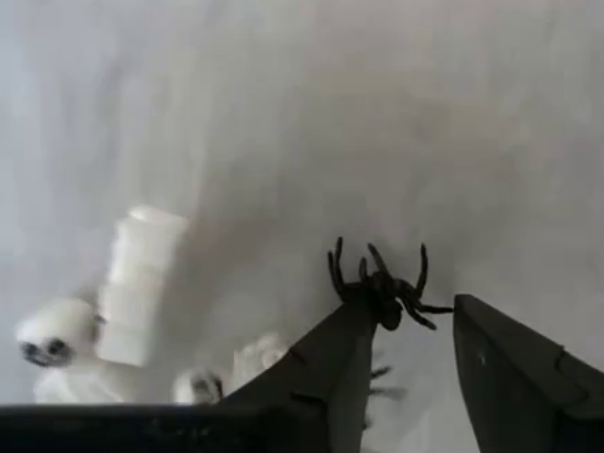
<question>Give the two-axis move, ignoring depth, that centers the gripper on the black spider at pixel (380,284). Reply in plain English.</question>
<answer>Pointing the fingers straight at the black spider at pixel (380,284) calls for a shift of 0.008 m to the left and 0.016 m up.</answer>
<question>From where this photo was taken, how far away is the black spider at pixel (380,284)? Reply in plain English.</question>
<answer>From where the picture was taken, the black spider at pixel (380,284) is about 0.088 m away.</answer>
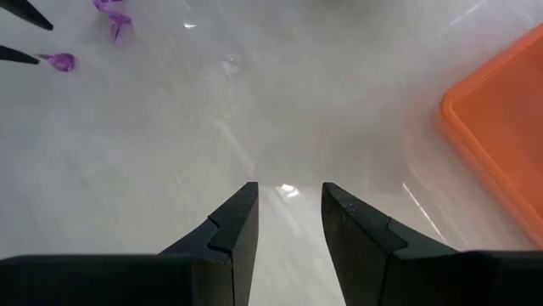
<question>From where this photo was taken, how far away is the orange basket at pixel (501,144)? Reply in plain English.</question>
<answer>From where the picture was taken, the orange basket at pixel (501,144) is about 0.172 m away.</answer>
